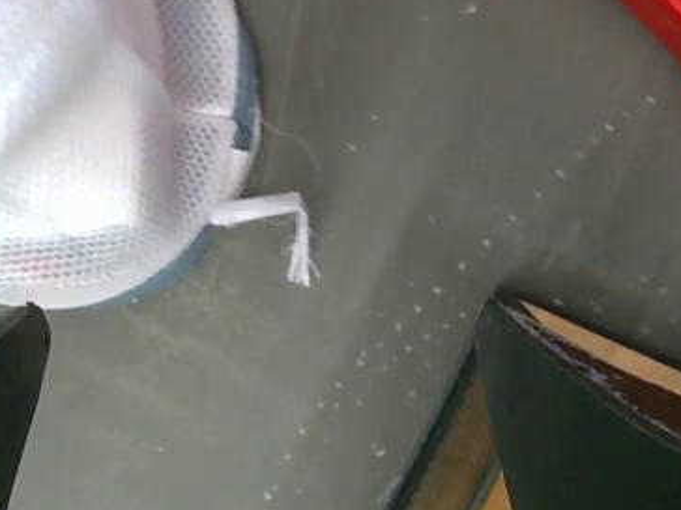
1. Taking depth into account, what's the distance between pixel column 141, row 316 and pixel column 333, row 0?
About 168 mm apart.
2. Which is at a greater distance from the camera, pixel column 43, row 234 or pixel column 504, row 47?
Pixel column 504, row 47 is more distant.
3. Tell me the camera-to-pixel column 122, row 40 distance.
I'd estimate 242 mm.
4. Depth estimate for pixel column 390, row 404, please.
About 344 mm.
